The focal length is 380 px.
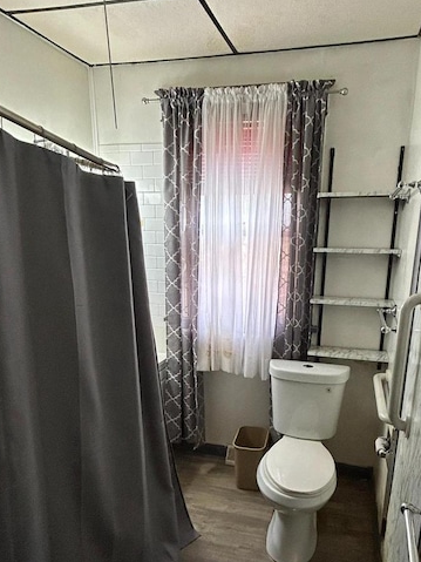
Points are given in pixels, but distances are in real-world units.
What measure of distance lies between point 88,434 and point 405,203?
1927 millimetres

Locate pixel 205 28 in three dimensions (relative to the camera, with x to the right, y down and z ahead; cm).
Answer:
(0, -120, 215)

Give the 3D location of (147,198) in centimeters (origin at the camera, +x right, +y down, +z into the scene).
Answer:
(-39, -49, 268)

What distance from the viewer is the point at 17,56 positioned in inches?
87.5

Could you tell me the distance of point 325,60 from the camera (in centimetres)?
226

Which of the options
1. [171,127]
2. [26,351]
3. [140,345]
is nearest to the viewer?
[26,351]

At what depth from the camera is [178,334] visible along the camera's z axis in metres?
2.52

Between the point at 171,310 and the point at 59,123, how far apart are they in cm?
123

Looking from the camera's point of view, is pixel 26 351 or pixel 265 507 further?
pixel 265 507

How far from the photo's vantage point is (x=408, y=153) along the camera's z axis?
6.71 feet

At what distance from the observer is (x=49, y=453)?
1204 millimetres

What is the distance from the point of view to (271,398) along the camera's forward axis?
226cm

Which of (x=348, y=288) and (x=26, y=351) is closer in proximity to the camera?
(x=26, y=351)

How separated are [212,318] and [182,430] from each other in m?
0.84

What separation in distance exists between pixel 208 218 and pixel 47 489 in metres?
1.69

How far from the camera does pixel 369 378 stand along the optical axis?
2215 mm

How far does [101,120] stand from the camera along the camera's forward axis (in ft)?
9.09

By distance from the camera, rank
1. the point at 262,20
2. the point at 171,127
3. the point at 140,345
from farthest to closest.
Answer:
the point at 171,127 > the point at 262,20 > the point at 140,345

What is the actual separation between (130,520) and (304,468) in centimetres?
82

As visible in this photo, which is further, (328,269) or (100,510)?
(328,269)

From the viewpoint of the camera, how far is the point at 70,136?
2.57 metres

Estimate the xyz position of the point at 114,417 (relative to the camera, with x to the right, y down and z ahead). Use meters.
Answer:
(-0.38, 0.55, 1.48)

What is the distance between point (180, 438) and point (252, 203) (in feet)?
5.37
